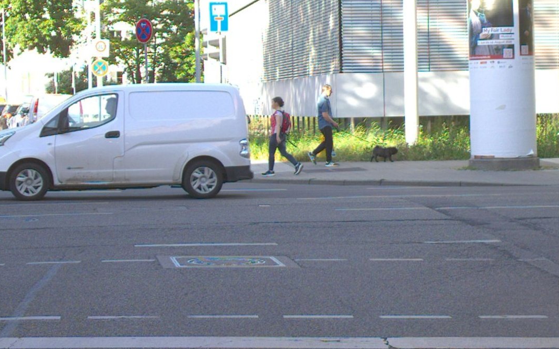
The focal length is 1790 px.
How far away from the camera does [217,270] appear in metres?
15.9

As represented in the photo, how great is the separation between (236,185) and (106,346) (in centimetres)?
1706

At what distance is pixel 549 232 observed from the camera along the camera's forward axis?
2003 cm

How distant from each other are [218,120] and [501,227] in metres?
8.42

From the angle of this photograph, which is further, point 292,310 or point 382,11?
point 382,11

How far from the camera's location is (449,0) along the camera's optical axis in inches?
1857

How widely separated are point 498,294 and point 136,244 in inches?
213

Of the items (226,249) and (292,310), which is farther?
(226,249)

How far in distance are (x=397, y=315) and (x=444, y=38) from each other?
34.6 metres

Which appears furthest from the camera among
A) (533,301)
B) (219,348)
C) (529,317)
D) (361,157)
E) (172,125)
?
(361,157)

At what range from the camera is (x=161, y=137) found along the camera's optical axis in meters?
28.2

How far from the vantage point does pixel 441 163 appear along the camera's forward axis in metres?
38.3

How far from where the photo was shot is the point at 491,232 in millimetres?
19944

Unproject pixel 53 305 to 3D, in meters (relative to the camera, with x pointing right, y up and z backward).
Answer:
(-1.69, -0.98, -13.45)

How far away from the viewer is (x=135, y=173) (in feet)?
92.5

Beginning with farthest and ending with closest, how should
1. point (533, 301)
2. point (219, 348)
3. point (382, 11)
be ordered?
point (382, 11) > point (533, 301) > point (219, 348)

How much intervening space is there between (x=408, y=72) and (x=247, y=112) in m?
19.1

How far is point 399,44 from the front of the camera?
47.2 meters

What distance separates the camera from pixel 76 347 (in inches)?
447

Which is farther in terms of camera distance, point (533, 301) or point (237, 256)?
point (237, 256)

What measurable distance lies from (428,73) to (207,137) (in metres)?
15.7

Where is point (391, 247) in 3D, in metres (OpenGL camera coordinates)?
(1.15, -0.74, -18.36)

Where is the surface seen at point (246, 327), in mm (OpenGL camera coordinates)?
(-224, -1044, -12292)
